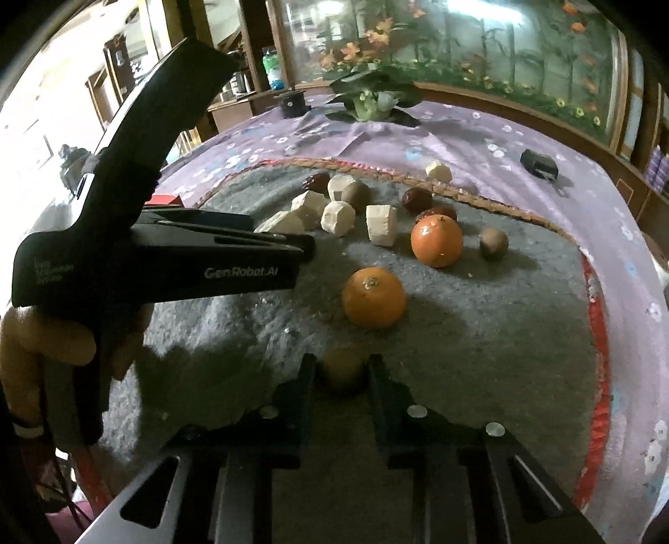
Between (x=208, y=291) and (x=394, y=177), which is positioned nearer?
(x=208, y=291)

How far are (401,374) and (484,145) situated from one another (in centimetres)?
38.0

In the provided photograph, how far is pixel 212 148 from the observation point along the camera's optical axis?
0.427m

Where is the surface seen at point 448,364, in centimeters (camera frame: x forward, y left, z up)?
(12.4, -5.8, -3.5)

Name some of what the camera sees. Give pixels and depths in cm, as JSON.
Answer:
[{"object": "small brown round fruit", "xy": [343, 368], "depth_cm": 11.4}]

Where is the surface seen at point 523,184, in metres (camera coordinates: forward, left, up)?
(0.229, -0.226, 0.137)

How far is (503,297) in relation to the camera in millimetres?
141

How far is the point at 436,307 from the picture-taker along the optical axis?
0.145 meters

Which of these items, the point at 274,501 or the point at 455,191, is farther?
the point at 455,191

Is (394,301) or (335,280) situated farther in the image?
(335,280)

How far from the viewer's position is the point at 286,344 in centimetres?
14.1

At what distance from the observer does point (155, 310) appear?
16.5cm

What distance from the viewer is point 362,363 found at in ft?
0.386

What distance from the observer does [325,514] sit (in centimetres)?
8.5

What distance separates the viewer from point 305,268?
175 mm

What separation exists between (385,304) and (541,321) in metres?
0.107

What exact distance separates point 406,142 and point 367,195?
198 mm

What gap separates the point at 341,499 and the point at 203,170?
0.459m
